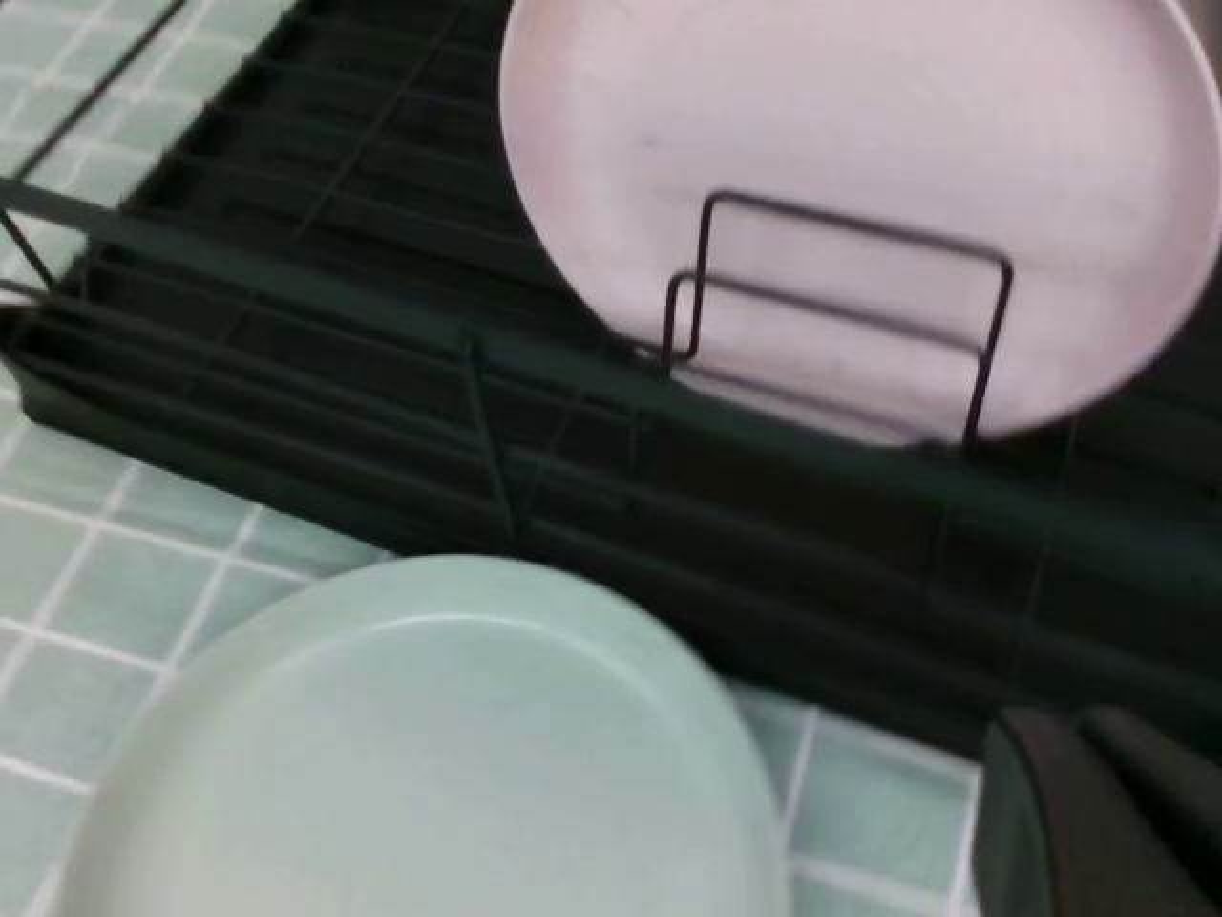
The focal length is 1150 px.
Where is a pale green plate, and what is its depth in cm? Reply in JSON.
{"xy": [411, 755], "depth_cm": 35.5}
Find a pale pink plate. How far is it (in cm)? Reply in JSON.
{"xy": [869, 182], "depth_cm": 34.8}
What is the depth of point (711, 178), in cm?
36.7
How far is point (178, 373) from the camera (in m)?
0.431
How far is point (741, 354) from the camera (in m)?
0.390
